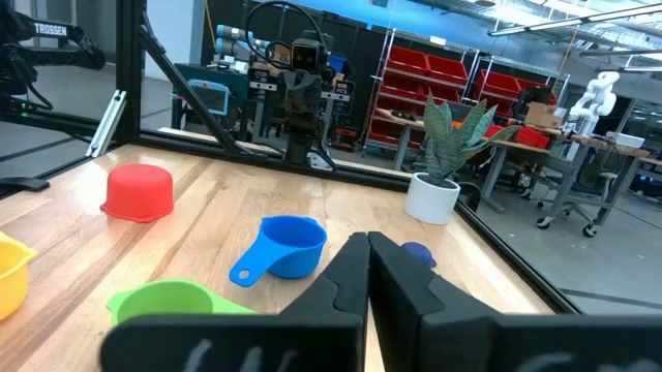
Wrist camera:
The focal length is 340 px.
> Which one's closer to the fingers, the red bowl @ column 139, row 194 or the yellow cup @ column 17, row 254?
the yellow cup
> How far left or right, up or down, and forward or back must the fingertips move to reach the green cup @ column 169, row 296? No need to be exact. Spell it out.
fifteen centimetres left, then thirteen centimetres down, then thirteen centimetres forward
